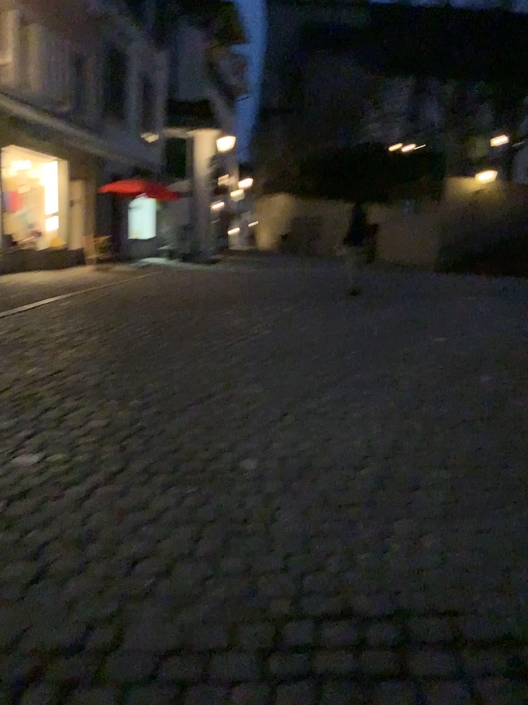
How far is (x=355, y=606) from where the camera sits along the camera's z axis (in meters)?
1.93

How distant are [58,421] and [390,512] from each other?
2215 millimetres

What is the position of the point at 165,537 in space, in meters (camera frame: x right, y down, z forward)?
(-0.40, 0.78, 2.36)

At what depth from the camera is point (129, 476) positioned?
114 inches

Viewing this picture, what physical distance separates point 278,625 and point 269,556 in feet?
1.23

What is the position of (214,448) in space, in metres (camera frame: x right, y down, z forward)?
(-0.27, 0.58, 3.23)

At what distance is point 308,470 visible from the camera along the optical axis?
2932 mm

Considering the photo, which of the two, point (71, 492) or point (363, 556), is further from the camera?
point (71, 492)

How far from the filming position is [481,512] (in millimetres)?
2520

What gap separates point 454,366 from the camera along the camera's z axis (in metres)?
4.92

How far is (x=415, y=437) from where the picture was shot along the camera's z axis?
3.35 metres

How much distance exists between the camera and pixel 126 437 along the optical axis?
3.41 m

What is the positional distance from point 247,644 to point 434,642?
57 centimetres

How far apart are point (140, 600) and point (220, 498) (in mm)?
743

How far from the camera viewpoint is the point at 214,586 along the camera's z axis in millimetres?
2045

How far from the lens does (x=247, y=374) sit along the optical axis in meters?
4.71

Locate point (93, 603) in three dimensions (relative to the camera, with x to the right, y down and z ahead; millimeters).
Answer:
(-571, 870, 1969)

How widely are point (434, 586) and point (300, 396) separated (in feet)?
7.14

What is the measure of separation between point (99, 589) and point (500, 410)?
278 cm
